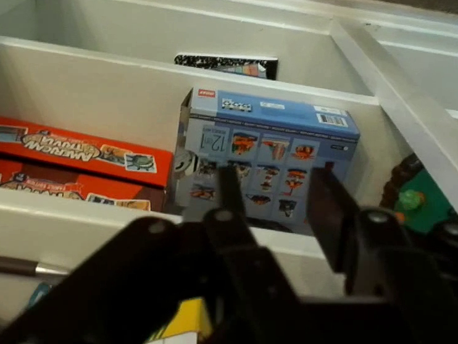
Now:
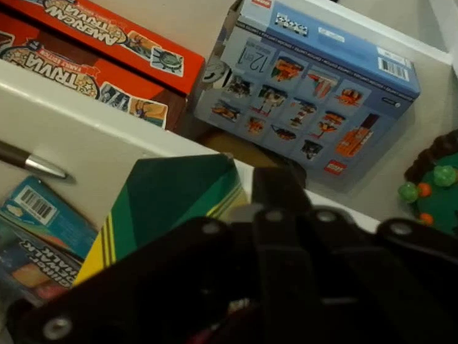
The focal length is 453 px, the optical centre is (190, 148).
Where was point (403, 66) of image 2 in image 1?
[340, 115]
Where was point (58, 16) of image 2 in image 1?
[36, 148]
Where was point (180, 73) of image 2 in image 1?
[154, 169]
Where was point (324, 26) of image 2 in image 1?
[264, 100]
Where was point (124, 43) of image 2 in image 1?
[99, 156]
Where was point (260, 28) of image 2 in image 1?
[211, 114]
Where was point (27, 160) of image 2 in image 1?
[36, 268]
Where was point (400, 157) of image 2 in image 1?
[369, 194]
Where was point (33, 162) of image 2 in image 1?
[41, 268]
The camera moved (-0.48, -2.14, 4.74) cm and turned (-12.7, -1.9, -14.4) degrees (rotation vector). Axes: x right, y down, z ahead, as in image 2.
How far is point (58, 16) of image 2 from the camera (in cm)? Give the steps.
Match in image 1: (36, 148)
Lens distortion: small
Corrected for the turn = (36, 148) rotated by (12.7, 1.9, 14.4) degrees = (65, 10)
Shift in x = 65 − 58 = 7 px, too small to triangulate
Estimated depth ≈ 47.0 cm
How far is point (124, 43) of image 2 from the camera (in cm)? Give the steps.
Match in image 1: (99, 156)
Lens distortion: small
Corrected for the turn = (99, 156) rotated by (12.7, 1.9, 14.4) degrees = (126, 34)
Shift in y = 34 − 43 = -9 px, too small to triangulate
Estimated depth ≈ 48.3 cm
